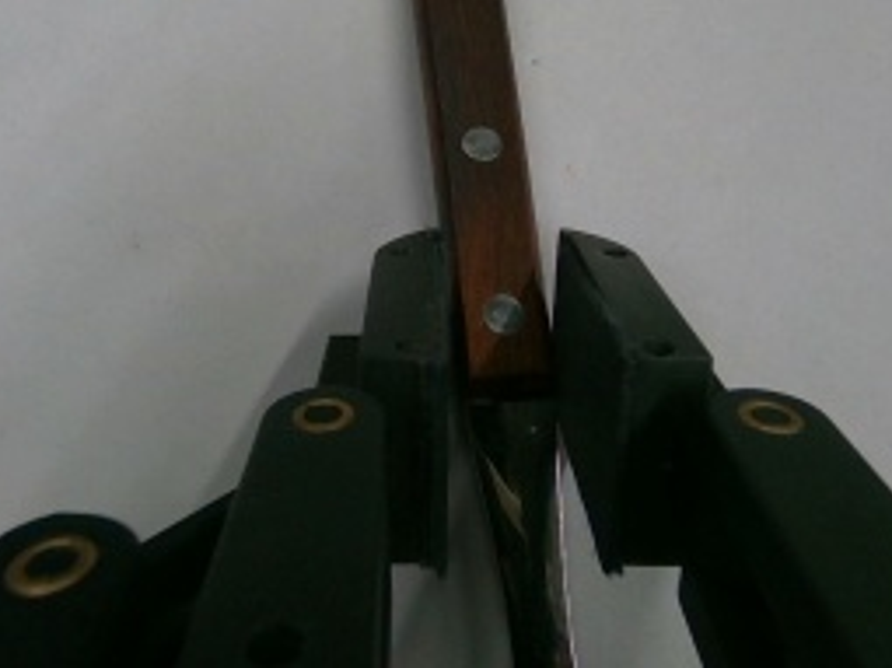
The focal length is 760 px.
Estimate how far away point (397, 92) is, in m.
0.129
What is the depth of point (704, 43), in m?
0.135
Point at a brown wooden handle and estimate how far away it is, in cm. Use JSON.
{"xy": [477, 141], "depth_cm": 9.9}
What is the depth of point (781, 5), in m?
0.139
